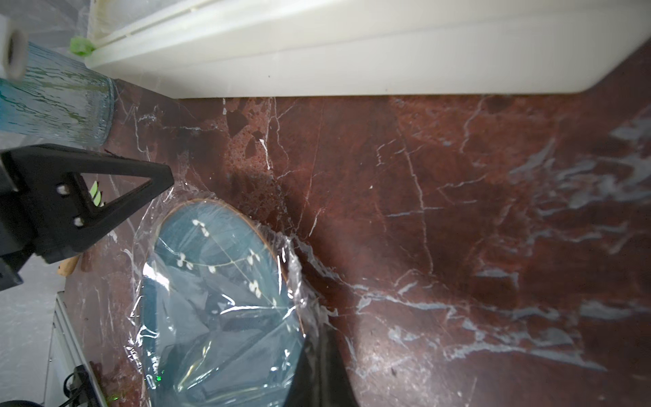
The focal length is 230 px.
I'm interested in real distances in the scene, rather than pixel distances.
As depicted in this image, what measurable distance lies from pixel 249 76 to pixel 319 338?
5.78 inches

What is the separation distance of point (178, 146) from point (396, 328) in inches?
10.88

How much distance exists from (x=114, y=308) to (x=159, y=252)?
0.251 metres

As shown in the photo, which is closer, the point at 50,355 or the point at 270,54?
the point at 270,54

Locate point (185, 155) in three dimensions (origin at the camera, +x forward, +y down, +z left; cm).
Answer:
(25.4, -5.2, 14.8)

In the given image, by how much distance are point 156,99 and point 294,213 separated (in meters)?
0.265

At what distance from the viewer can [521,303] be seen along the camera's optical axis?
10.2 cm

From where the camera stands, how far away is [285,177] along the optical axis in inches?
6.97

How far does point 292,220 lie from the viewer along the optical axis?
172 mm

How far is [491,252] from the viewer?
10.8 cm

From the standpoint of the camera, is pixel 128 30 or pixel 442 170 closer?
pixel 442 170

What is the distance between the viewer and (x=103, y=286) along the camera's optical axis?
0.377m

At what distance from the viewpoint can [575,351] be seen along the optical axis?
93 millimetres

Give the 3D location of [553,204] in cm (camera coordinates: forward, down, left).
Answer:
(9.8, 0.0, -10.1)

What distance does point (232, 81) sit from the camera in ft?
0.538

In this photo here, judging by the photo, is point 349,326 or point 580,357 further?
point 349,326

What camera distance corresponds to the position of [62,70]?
33.3cm

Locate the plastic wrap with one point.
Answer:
[298, 278]
